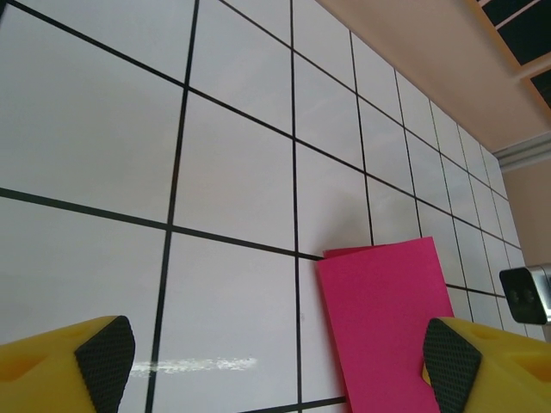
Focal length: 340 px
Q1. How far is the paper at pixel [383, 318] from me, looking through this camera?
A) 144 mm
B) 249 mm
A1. B

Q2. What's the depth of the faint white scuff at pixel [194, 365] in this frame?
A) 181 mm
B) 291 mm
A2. A

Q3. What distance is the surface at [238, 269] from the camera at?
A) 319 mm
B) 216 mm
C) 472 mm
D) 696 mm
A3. B

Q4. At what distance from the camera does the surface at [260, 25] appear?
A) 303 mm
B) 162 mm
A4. A

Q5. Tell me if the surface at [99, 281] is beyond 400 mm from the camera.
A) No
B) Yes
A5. A

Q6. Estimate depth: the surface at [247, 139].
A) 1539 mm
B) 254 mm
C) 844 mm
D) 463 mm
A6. B

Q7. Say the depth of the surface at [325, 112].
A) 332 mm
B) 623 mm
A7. A

